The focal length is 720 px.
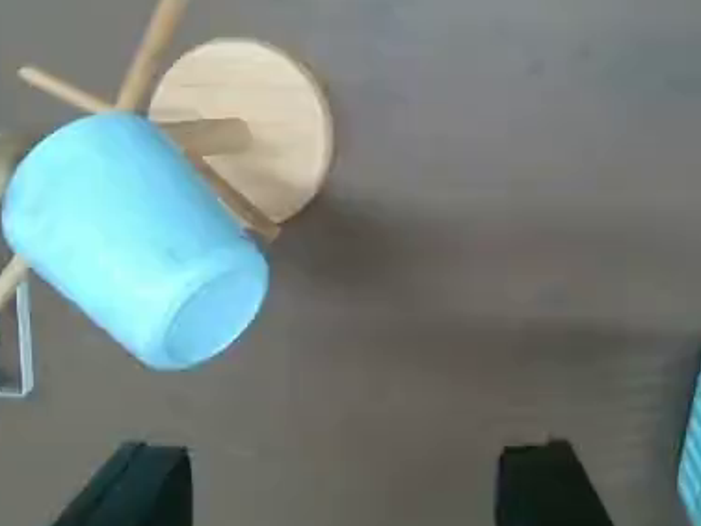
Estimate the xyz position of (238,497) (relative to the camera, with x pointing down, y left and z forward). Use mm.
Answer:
(209, 99, 660)

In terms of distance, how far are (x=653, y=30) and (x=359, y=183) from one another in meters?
0.252

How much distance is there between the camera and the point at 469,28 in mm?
536

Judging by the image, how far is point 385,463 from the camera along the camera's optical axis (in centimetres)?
63.1

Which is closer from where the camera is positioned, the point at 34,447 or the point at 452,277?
the point at 452,277

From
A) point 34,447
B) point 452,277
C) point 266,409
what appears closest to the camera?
point 452,277

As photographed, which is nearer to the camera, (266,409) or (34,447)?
(266,409)

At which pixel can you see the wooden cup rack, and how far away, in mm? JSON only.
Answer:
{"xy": [250, 123], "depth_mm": 564}

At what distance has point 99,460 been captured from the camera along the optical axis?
67.3 cm

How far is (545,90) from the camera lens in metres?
0.538

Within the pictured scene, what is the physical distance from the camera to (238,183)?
577mm

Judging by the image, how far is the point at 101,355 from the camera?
648 millimetres

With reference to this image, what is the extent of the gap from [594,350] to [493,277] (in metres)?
0.102

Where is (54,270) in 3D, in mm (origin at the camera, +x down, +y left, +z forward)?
(2, 108, 271)

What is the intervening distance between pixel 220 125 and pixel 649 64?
12.69 inches

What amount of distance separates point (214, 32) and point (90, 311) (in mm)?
354

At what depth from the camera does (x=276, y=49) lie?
21.93 inches

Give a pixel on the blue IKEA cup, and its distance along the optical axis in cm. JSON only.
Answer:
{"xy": [140, 240], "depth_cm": 26.0}

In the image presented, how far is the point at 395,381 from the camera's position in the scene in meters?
0.611
